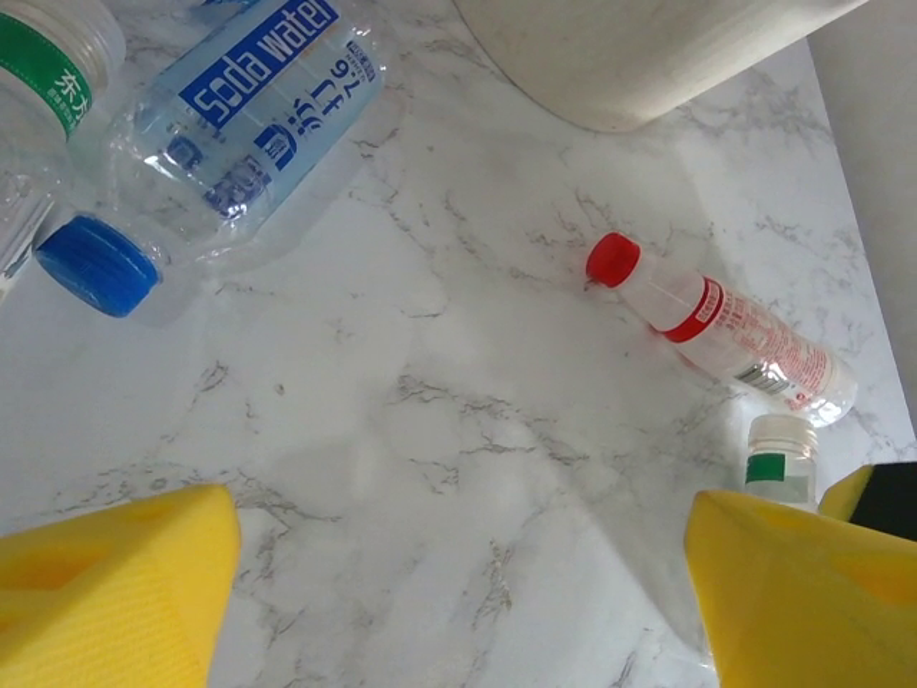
**Question:** Suppose a toss meant for the red-capped bottle seen at (715,328) hit the green-labelled bottle seen at (52,66) instead. Did it go wide to the right or left of the target, as seen by the camera?
[A] right [B] left
**Answer:** [B]

**Question:** If motion from the green-labelled bottle seen at (52,66)'s position to the red-capped bottle seen at (715,328)'s position continued one more equal step, would it end up to the left or right of the red-capped bottle seen at (715,328)?
[A] left [B] right
**Answer:** [B]

**Question:** Is it false that the red-capped bottle seen at (715,328) is closer to the camera than the green-labelled bottle seen at (52,66)?
[A] yes [B] no
**Answer:** [A]

**Question:** Is it correct to say that the red-capped bottle seen at (715,328) sits farther from the camera than the green-labelled bottle seen at (52,66)?
[A] yes [B] no
**Answer:** [A]

